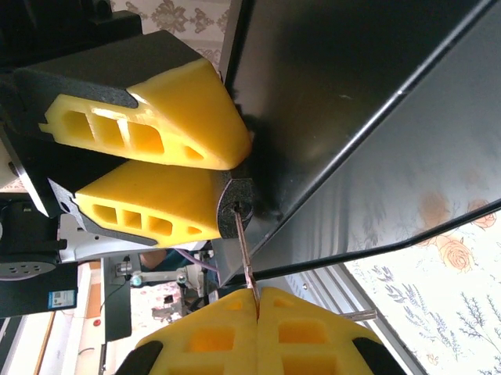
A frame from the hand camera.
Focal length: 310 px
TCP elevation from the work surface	19.0 cm.
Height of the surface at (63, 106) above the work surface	24.1 cm.
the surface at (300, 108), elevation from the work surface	17.8 cm.
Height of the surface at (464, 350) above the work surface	0.0 cm.
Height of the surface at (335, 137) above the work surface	17.6 cm.
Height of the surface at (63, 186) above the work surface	25.1 cm.
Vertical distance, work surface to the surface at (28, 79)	25.0 cm.
